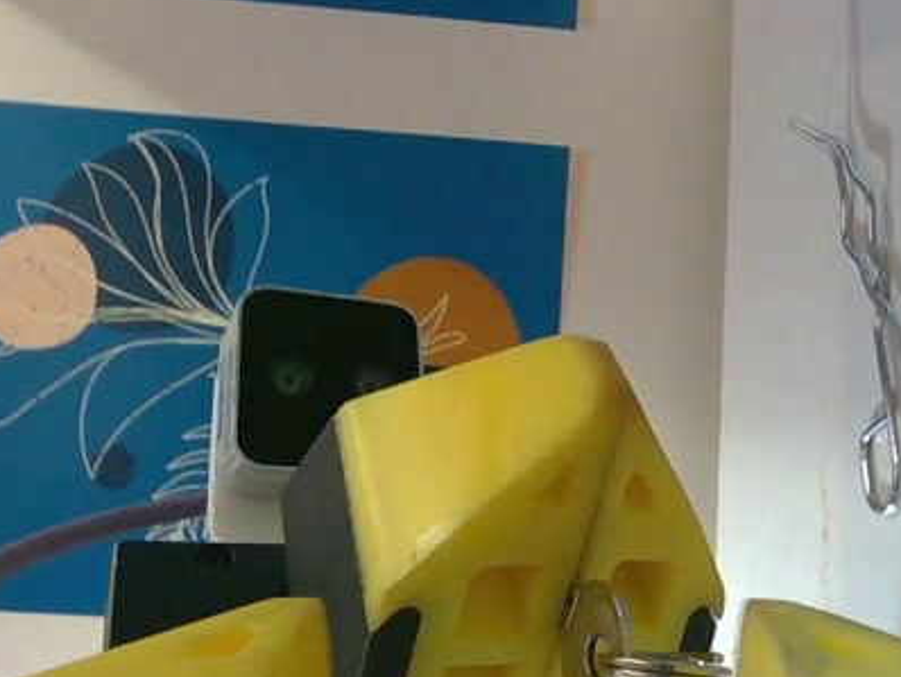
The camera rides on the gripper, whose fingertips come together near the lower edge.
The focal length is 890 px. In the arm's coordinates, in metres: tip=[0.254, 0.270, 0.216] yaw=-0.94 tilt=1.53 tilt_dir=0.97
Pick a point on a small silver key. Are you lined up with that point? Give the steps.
Small silver key: pixel (594, 653)
Where the gripper would land, going straight down: right of the image
Error right in the image ≈ -0.012 m
Error up in the image ≈ 0.005 m
Image right, in the arm's axes = (cos(yaw), sin(yaw)) = (cos(-0.94), sin(-0.94)) = (0.590, -0.808)
Image up, in the arm's axes = (-sin(yaw), cos(yaw)) = (0.808, 0.590)
Move = error right · image right + error up · image up = -0.012 · (0.590, -0.808) + 0.005 · (0.808, 0.590) = (-0.003, 0.013) m
Target = tip + move = (0.254, 0.270) + (-0.003, 0.013) = (0.251, 0.283) m
Length of the move = √((-0.003)² + 0.013²) = 0.013 m
Lined up (within 0.02 m)? 0.013 < 0.02, so yes
